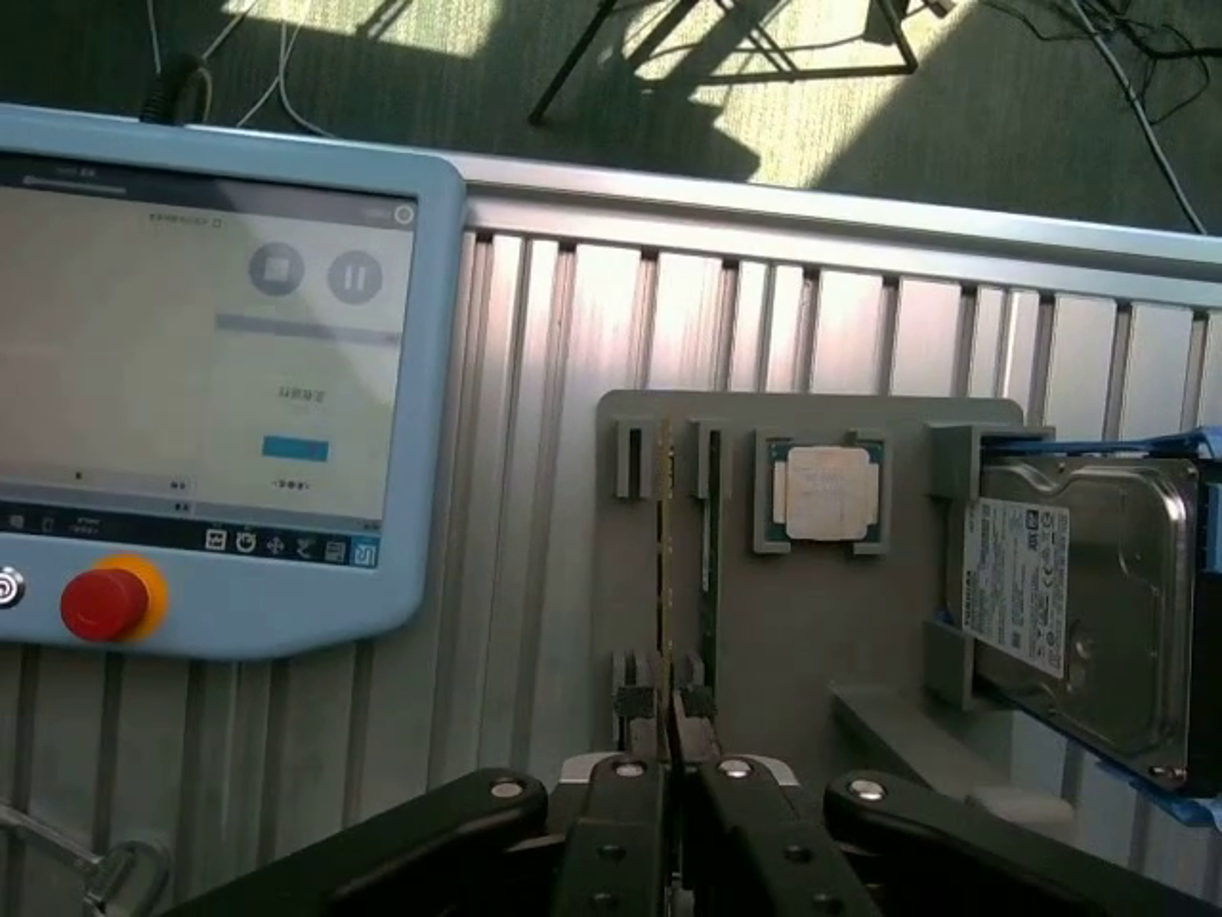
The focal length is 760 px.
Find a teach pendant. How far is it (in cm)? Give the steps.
Pixel: (193, 344)
Endpoints: (188, 655), (235, 134)
Span in the image = sqrt((235 - 188)**2 + (655 - 134)**2) = 523 px
Real span ~ 22.5 cm
Depth = focal length * real span / span in the image = 760 * 22.5 / 523 = 32.7 cm
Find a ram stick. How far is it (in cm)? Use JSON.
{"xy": [707, 537], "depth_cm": 35.1}
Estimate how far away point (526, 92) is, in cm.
115.3
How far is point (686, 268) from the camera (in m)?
0.363
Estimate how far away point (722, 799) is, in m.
0.097
